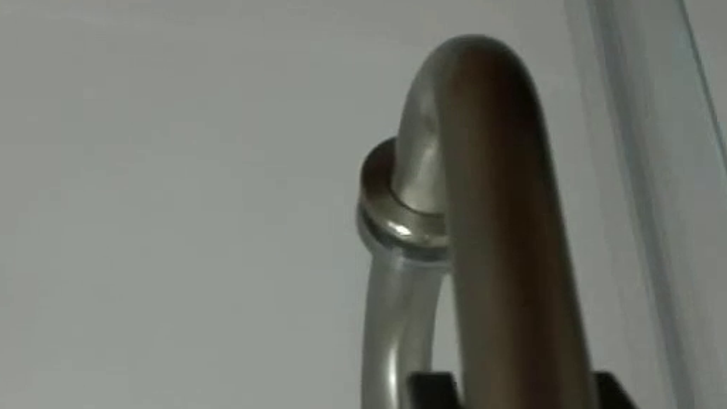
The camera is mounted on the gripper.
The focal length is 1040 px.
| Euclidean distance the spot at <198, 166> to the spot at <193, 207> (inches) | 2.0 |
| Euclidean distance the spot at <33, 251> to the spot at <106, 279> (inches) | 3.0 |
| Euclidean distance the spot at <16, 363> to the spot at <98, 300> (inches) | 3.7 |
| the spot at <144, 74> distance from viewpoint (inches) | 44.5 |
